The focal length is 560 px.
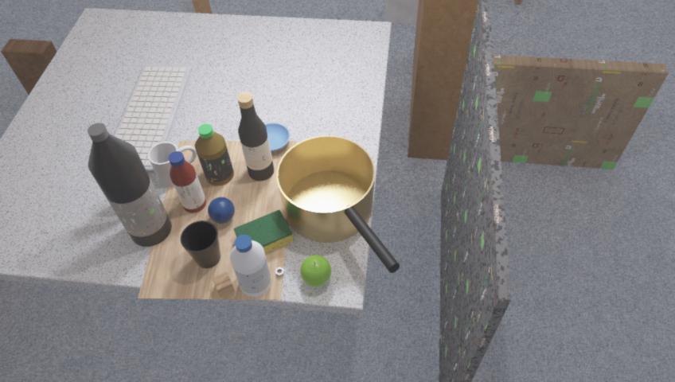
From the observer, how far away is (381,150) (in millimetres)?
2366

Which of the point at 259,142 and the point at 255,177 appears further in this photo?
the point at 255,177

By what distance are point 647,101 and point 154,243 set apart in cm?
172.9

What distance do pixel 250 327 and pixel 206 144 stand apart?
36.51 inches

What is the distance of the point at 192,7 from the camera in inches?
119.19

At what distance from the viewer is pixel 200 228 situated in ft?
3.659

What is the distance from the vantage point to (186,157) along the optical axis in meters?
1.313

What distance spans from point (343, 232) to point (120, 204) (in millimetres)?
434

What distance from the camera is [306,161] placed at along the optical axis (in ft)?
4.030

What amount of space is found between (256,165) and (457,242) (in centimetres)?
66.1

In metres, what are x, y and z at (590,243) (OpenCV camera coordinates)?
(0.935, 0.193, 2.059)

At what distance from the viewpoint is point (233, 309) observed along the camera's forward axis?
76.58 inches

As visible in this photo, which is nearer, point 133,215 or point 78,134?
point 133,215

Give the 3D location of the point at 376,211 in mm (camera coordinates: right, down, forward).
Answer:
(151, 79, 2176)

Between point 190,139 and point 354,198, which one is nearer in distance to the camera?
point 354,198

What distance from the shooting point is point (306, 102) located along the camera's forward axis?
1414mm

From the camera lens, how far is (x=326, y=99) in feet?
4.656

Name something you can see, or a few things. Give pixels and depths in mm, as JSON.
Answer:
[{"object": "block", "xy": [223, 284], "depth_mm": 1074}, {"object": "cup", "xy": [201, 240], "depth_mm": 1139}]
